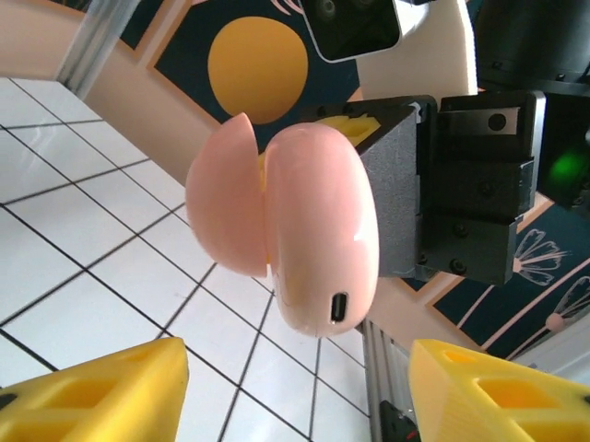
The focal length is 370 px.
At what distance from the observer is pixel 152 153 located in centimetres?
70.1

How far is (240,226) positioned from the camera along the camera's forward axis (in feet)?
0.276

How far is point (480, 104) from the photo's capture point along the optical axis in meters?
0.132

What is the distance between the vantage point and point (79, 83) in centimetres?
66.0

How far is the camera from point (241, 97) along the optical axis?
65.4 centimetres

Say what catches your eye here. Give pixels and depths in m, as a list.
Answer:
- pink charging case (313, 231): 0.076 m

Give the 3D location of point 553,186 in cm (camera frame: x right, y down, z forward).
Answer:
(14.9, -2.1, 20.7)

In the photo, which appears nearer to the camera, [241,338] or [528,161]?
[528,161]

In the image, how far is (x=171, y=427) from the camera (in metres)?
0.086

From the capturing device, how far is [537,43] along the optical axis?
16.6 centimetres

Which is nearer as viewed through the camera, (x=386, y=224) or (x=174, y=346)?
(x=174, y=346)

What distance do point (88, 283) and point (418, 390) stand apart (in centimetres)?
35.7

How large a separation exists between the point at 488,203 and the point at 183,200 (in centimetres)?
53.6

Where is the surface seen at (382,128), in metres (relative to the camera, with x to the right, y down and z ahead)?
(0.028, -0.030, 0.115)

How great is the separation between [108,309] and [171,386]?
12.03 inches

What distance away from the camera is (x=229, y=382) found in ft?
1.254

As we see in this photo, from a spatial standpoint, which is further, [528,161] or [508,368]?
[528,161]
